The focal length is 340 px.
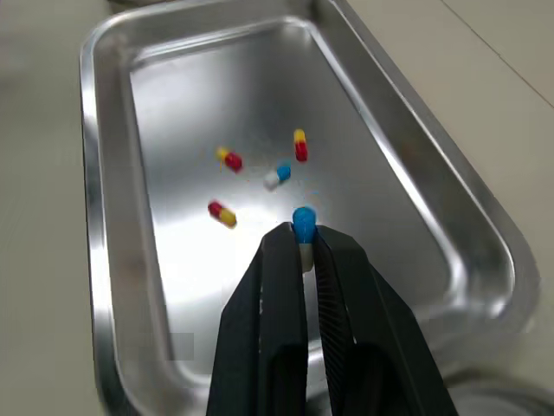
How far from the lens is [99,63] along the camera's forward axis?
0.832 ft

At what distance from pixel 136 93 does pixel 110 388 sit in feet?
0.698

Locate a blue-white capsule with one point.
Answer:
(303, 221)

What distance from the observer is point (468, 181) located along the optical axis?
18.8 centimetres

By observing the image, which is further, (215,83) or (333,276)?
(215,83)

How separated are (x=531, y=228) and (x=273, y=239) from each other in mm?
192

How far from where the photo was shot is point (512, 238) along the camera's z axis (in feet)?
0.558

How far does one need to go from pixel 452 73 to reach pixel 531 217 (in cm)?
13.6

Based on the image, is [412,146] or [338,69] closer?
[412,146]

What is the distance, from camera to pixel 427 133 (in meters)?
0.206

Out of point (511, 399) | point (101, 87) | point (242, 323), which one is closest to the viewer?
point (242, 323)

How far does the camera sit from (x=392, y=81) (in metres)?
0.232

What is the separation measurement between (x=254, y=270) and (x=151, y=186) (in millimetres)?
167

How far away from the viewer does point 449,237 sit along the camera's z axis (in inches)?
7.57

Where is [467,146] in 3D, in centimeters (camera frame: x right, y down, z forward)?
(13.4, -4.6, 23.4)

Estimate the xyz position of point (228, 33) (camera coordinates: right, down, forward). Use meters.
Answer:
(-0.043, -0.154, 0.289)

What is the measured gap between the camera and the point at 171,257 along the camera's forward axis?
197 mm

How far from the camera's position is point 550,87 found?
26.2 centimetres
